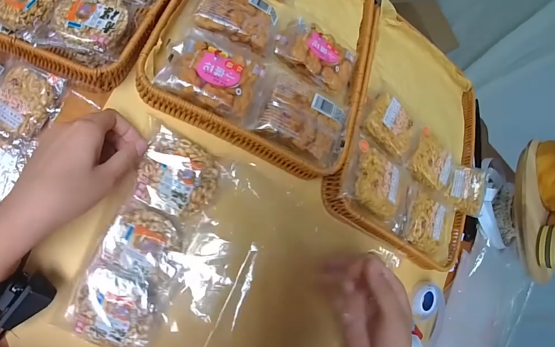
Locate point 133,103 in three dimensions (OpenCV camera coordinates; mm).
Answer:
(-150, -77, 341)

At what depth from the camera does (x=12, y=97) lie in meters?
0.271

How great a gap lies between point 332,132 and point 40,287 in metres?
0.331

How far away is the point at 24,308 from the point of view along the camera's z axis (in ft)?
0.746

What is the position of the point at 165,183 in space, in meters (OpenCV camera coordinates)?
(-0.108, 0.010, 0.324)

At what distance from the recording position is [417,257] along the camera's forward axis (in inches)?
17.11

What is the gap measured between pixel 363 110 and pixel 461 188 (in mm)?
204

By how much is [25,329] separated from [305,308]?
0.308m

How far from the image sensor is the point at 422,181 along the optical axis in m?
0.455

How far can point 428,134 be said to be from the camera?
1.484 feet

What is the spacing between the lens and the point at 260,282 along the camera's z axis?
0.362 meters

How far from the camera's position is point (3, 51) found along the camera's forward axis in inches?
11.10

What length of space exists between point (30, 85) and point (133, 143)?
0.436ft

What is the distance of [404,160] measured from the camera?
0.426 metres

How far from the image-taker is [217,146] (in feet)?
1.255

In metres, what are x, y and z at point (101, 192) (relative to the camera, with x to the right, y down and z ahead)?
(-0.147, 0.015, 0.264)

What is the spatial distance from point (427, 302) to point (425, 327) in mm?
42

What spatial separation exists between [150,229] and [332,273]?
0.181 metres
